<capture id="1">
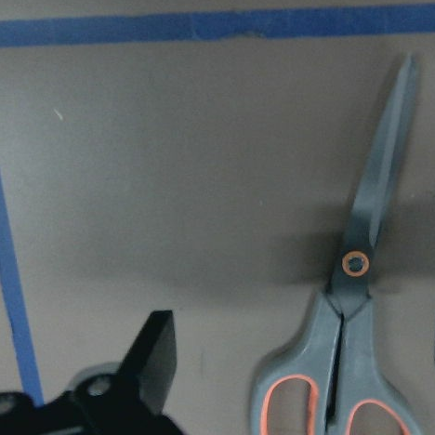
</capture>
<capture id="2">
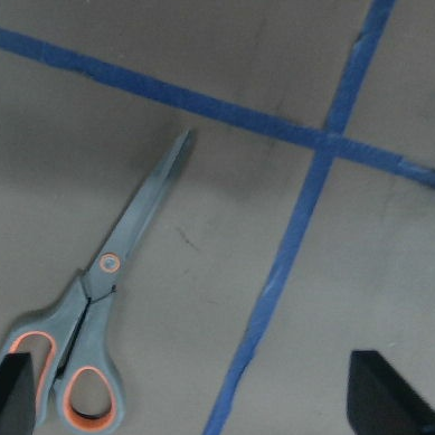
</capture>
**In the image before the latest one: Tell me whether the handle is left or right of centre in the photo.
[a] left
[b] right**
[b]

